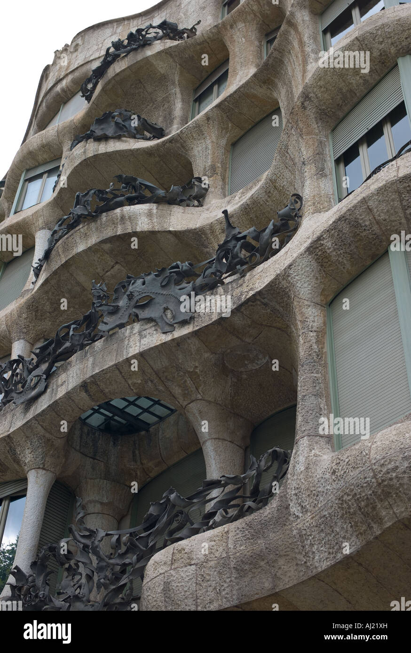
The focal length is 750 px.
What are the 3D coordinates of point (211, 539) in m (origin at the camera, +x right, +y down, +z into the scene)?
(0.07, 2.33, 8.25)

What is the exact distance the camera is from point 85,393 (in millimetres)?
11930

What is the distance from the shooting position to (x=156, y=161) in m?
17.0

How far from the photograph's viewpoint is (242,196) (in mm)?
13852

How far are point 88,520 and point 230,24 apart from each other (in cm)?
1166

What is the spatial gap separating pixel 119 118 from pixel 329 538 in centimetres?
1324

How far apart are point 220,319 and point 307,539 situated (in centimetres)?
398

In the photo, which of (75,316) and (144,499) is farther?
(75,316)

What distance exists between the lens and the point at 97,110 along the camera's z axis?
1950 cm

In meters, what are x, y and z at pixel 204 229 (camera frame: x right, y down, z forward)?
(-0.02, -1.77, 13.78)

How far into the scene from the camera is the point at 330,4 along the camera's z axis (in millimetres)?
13617

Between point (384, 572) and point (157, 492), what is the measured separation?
22.2 ft

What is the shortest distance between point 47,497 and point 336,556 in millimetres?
7039

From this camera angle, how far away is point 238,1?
20.0 m

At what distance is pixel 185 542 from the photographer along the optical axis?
8.47 m

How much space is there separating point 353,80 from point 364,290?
12.9 ft

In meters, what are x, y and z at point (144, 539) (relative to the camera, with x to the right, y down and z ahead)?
(-0.76, 2.63, 9.32)

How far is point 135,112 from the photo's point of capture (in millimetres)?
19469

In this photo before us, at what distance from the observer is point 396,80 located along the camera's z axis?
35.1 ft

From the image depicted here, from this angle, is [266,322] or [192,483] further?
[192,483]
